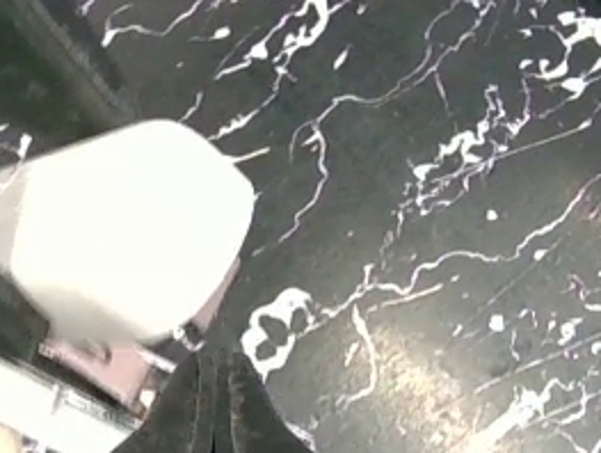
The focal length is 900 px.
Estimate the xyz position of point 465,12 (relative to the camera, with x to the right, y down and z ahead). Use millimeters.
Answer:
(78, -102, 440)

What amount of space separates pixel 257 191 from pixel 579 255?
146 mm

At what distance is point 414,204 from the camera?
1.361ft

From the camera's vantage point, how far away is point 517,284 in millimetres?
404

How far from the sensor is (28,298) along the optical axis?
0.399 feet

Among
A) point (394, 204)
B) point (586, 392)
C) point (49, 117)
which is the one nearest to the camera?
point (49, 117)

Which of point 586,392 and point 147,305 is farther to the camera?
point 586,392

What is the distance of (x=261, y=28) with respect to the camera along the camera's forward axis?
1.447 ft

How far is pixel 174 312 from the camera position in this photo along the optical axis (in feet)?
0.377

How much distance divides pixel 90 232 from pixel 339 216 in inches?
11.99

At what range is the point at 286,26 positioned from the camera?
0.441 meters

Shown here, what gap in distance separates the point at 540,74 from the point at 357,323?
145 millimetres

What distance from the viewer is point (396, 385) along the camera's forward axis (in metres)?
0.393

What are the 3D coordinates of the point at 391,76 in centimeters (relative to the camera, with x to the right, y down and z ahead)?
(4.2, -7.0, 43.2)

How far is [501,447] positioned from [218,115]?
197 mm

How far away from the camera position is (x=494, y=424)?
1.272ft

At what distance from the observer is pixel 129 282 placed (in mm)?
112

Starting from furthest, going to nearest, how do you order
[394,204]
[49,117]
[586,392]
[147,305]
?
1. [394,204]
2. [586,392]
3. [49,117]
4. [147,305]

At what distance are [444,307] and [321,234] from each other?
0.209 ft

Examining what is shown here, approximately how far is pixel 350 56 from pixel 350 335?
13.4 cm

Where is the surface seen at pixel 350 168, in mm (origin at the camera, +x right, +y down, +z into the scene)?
(23, -27, 421)

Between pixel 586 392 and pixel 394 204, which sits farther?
pixel 394 204

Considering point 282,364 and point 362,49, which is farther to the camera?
point 362,49
